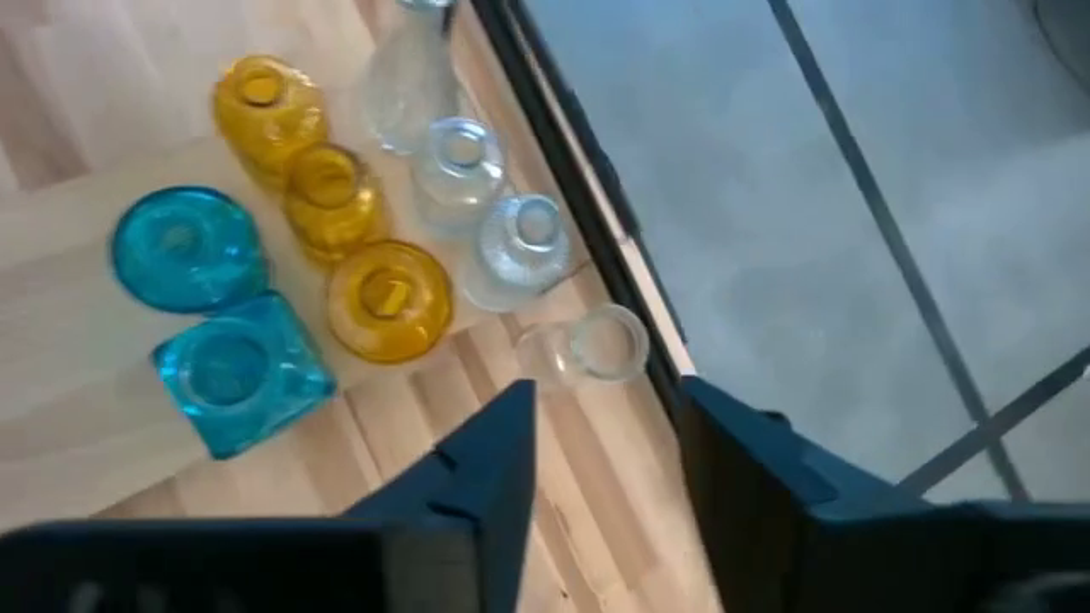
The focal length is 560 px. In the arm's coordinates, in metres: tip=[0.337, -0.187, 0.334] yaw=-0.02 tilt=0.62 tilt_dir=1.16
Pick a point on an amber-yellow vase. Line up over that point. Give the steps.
Amber-yellow vase: pixel (266, 99)
Going straight down, the gripper lands at: (455, 416)
Gap right in the image ≈ -0.120 m
Gap up in the image ≈ 0.166 m
Image right, in the arm's axes = (cos(yaw), sin(yaw)) = (cos(-0.02), sin(-0.02)) = (1.000, -0.020)
Image up, in the arm's axes = (-sin(yaw), cos(yaw)) = (0.020, 1.000)
Move = gap right · image right + gap up · image up = -0.120 · (1.000, -0.020) + 0.166 · (0.020, 1.000) = (-0.117, 0.168) m
New position = tip + move = (0.337, -0.187) + (-0.117, 0.168) = (0.220, -0.019) m
Distance to move = √((-0.117)² + 0.168²) = 0.205 m
Lined up already (within 0.02 m)? 0.205 ≥ 0.02, so no
